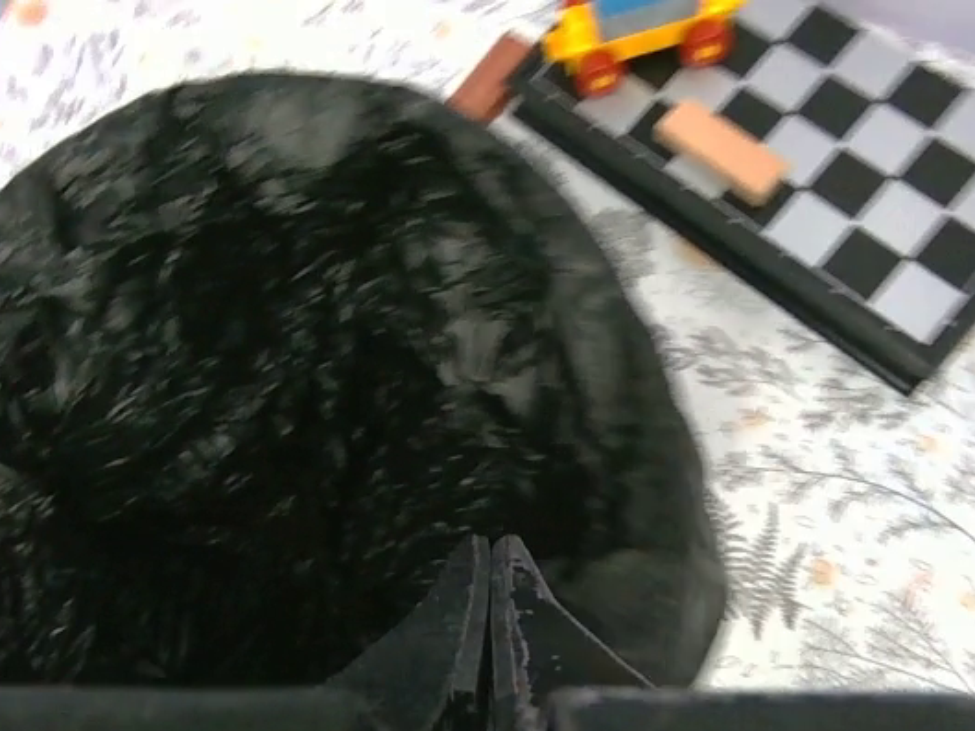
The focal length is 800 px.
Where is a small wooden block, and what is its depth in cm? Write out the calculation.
Location: (692, 129)
Edges: (668, 114), (776, 187)
Size in pixels = √((776 − 668)² + (187 − 114)²) = 130 px
Actual size ≈ 7.8 cm
Depth = focal length × actual size / size in pixels = 800 × 7.8 / 130 = 48.0 cm
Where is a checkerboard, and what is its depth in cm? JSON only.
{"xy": [920, 203], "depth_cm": 44.6}
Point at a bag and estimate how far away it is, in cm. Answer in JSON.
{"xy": [268, 363], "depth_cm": 32.0}
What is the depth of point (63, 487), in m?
0.272
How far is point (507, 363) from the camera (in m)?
0.300
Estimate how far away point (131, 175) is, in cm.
25.8
